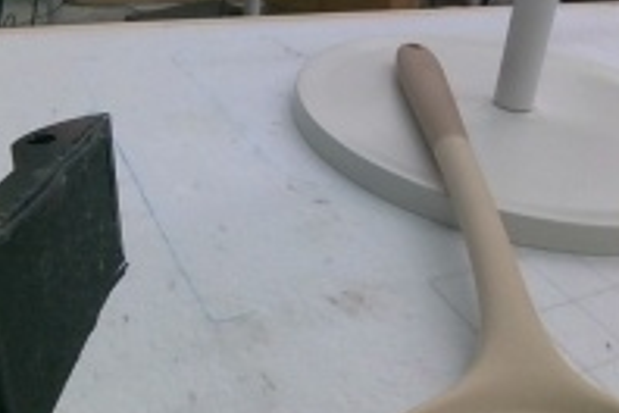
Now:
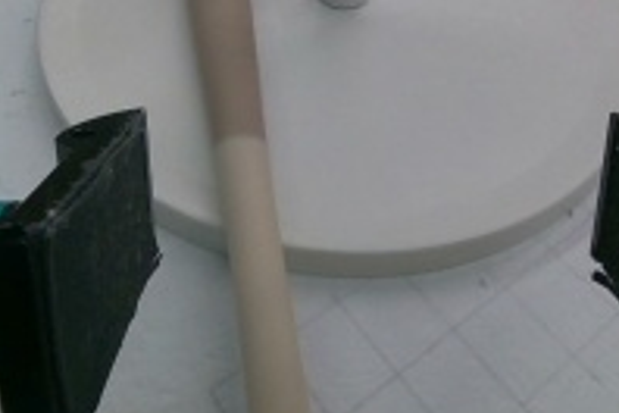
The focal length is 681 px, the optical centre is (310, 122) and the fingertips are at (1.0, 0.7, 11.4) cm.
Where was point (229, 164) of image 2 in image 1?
[447, 154]
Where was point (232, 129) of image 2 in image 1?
[446, 133]
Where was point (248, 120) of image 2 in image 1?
[457, 130]
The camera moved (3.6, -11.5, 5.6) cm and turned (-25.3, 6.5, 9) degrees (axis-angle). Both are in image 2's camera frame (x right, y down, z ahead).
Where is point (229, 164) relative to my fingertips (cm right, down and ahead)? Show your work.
Match in image 1: (447, 154)
Lens distortion: small
Without the rotation = (447, 154) rotated by (25.3, -6.5, -9) degrees = (354, -177)
Parallax in y = -177 - 164 = -341 px
Pixels from centre = -177 - 122 = -299 px
Depth = (focal length * move down - pixels from centre * move ahead) / parallax = (681 * (-11.5) - (-299) * 5.6) / (-341) = (-7831.5 - (-1674.4)) / (-341) = -6157.1 / (-341) = 18.1 cm
Right of the camera = (x - centre x) * depth / focal length = (229 - 310) * 18.1 / 681 = -2.2 cm
Down from the camera = (y - centre y) * depth / focal length = (164 - 122) * 18.1 / 681 = 1.1 cm
From the fingertips = (right, down, depth) - fingertips = (-2.2, 1.1, 18.1) - (1.0, 0.7, 11.4) = (-3.2, 0.4, 6.7) cm
Would closing now pinch that exact spot? no
